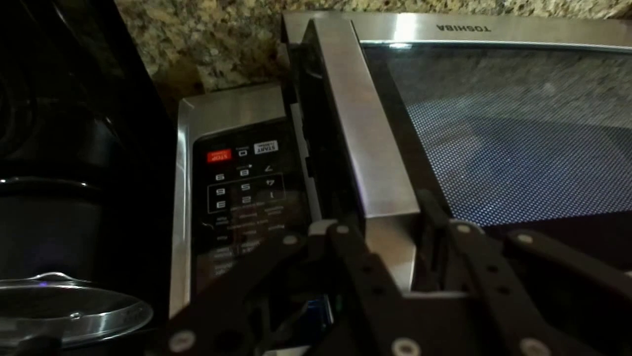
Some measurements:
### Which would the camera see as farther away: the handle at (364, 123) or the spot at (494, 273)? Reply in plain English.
The handle at (364, 123) is more distant.

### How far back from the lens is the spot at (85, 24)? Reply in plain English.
About 0.276 metres.

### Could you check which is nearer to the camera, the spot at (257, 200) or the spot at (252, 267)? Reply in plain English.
The spot at (252, 267) is nearer the lens.

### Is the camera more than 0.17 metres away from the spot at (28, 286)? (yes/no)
yes

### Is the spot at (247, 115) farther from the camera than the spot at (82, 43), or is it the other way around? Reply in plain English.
the spot at (247, 115)

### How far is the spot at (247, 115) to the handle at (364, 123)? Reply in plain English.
Straight line: 0.177 metres.

